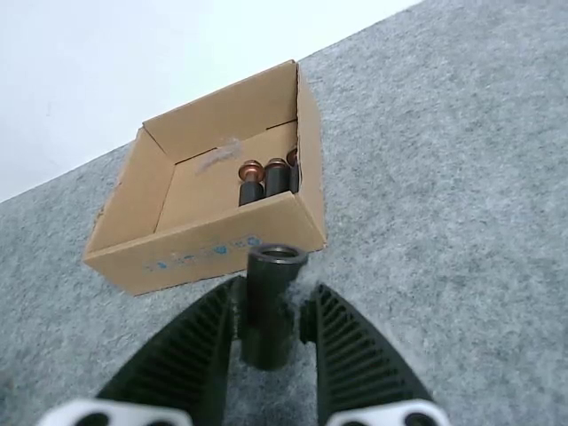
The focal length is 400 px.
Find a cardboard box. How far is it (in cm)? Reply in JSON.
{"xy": [174, 212], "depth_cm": 33.2}
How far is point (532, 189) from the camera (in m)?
0.202
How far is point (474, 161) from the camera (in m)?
0.229
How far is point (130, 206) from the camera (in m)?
0.300
